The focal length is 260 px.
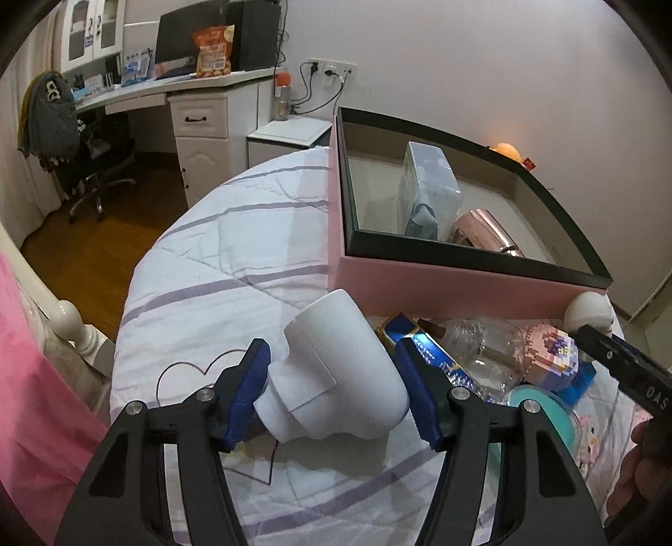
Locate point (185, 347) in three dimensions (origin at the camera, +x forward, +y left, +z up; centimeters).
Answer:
(11.5, 7.4, -3.6)

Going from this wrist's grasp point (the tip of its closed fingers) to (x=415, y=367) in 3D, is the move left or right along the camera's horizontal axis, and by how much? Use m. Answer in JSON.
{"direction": "right", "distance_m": 0.031}

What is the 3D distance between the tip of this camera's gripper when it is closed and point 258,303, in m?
0.045

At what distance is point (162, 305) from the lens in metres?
0.127

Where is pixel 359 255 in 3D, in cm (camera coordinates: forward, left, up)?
(11.6, -1.3, 1.0)

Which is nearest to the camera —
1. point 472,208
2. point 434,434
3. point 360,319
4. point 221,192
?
point 434,434

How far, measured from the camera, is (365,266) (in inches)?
4.71

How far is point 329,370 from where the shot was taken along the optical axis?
8.1 cm

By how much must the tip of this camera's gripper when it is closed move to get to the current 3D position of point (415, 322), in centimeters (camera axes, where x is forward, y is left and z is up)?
(1.4, -5.0, 0.8)

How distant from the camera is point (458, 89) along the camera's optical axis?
2.933 feet

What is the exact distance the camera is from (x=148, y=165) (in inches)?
60.54

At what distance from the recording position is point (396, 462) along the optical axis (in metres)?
0.095

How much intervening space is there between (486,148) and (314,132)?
3.184ft

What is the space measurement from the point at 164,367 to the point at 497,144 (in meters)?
1.529

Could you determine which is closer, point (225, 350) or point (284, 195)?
point (225, 350)

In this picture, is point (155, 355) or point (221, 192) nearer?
point (155, 355)

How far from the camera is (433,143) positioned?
0.282 meters

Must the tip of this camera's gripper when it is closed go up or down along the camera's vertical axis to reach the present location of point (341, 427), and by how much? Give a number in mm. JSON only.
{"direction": "down", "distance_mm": 19}

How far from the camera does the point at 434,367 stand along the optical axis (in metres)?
0.086

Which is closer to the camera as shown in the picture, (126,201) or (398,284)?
(398,284)

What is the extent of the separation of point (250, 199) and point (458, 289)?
0.555 ft

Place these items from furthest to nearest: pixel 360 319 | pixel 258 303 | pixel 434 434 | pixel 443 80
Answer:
1. pixel 443 80
2. pixel 258 303
3. pixel 360 319
4. pixel 434 434

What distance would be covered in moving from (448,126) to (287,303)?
53.16 inches

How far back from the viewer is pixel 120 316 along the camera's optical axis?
79.9 cm

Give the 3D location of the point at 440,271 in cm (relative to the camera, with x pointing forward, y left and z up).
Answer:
(12.1, -5.5, 0.3)

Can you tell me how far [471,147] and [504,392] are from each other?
0.305 meters

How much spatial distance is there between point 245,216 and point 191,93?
0.970 metres
